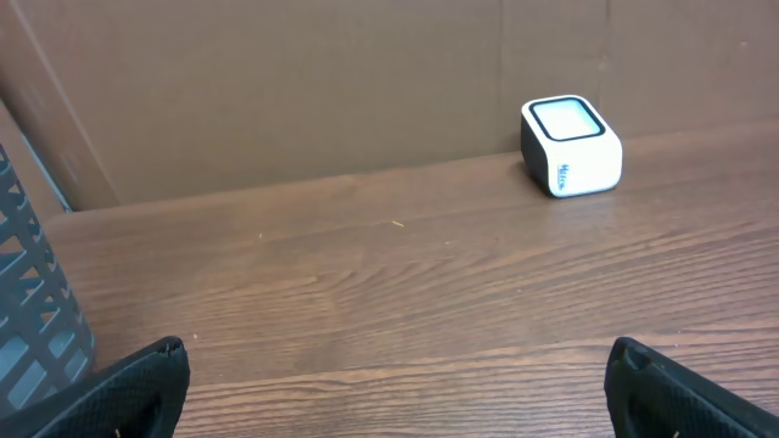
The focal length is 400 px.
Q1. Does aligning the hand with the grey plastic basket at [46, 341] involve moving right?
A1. No.

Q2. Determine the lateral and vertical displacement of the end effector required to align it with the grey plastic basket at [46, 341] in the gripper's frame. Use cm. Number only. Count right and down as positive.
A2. -21.8, 10.6

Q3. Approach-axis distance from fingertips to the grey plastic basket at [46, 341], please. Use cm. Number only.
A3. 11.8

